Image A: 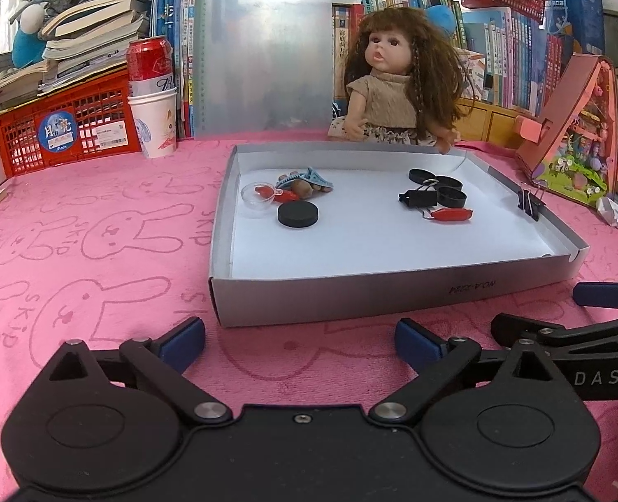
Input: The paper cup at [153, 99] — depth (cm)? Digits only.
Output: 35
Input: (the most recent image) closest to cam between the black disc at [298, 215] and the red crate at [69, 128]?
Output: black disc
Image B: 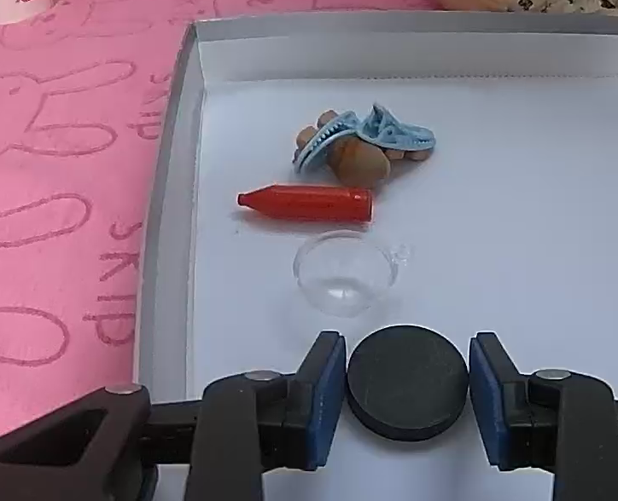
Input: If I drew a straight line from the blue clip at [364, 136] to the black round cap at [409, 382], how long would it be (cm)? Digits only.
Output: 10
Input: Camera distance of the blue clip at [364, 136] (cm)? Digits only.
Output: 23
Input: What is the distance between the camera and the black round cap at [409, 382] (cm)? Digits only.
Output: 16
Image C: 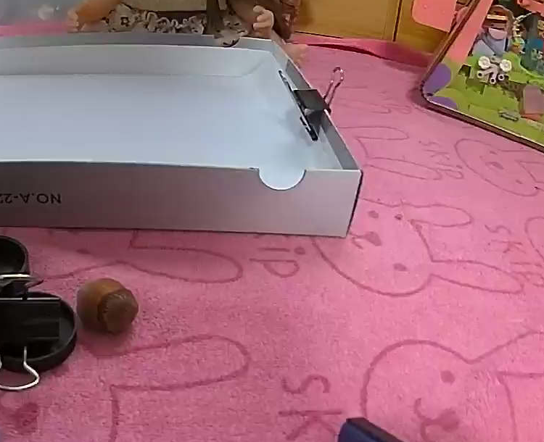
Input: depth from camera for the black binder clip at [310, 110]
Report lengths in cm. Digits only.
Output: 30
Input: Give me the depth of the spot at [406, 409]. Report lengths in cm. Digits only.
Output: 17
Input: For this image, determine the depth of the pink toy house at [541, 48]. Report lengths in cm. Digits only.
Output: 39
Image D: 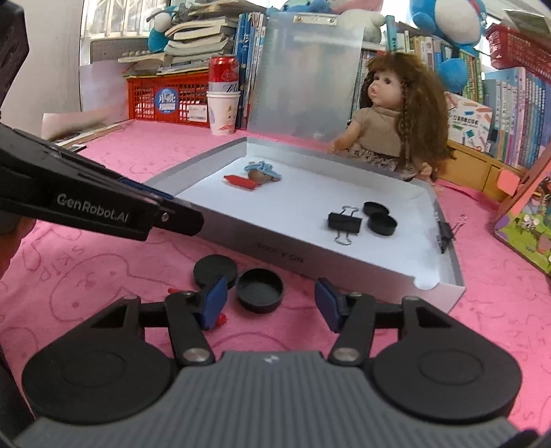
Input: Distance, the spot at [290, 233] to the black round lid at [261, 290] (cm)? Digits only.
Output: 9
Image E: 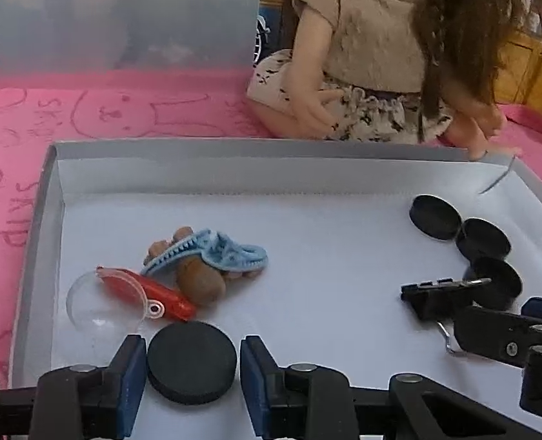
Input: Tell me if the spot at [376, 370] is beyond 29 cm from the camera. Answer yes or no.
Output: no
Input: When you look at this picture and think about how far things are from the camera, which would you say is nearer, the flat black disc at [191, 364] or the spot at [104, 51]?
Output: flat black disc at [191, 364]
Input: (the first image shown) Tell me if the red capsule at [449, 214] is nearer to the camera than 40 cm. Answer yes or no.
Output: yes
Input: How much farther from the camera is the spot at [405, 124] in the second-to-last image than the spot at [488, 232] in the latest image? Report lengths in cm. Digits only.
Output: 8
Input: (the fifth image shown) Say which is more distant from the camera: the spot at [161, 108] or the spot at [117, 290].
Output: spot at [161, 108]
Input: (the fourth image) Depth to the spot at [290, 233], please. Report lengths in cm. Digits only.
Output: 25
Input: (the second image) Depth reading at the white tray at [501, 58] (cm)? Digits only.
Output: 28
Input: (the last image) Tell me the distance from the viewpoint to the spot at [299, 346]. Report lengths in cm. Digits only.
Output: 19
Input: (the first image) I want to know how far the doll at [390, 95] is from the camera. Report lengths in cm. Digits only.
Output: 38
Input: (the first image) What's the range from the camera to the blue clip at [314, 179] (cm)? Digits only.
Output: 28
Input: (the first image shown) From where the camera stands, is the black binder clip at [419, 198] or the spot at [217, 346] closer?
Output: spot at [217, 346]
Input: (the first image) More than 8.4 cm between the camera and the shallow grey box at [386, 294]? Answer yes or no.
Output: yes
